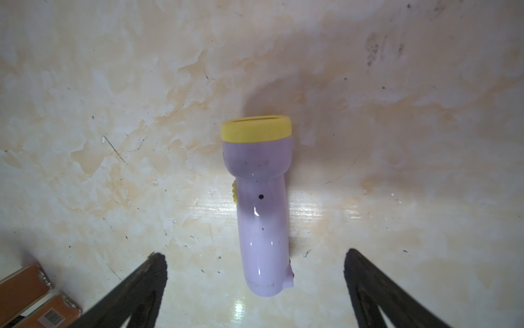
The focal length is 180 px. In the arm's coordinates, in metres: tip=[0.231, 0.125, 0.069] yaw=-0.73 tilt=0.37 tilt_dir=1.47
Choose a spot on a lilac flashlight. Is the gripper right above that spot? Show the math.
Lilac flashlight: pixel (261, 205)
Going straight down, the gripper lands at: (265, 233)
Gap right in the picture ≈ -0.003 m
Gap up in the picture ≈ 0.019 m
Picture right, in the arm's axes = (cos(yaw), sin(yaw)) = (cos(-0.73), sin(-0.73)) = (0.745, -0.667)
Picture up, in the arm's axes = (-sin(yaw), cos(yaw)) = (0.667, 0.745)
Move = gap right × picture right + gap up × picture up = -0.003 × (0.745, -0.667) + 0.019 × (0.667, 0.745) = (0.010, 0.016) m
Target = tip + move = (0.231, 0.125) + (0.010, 0.016) = (0.241, 0.141) m
Length of the move = √(0.010² + 0.016²) = 0.019 m
Lined up (within 0.02 m)? 0.019 < 0.02, so yes
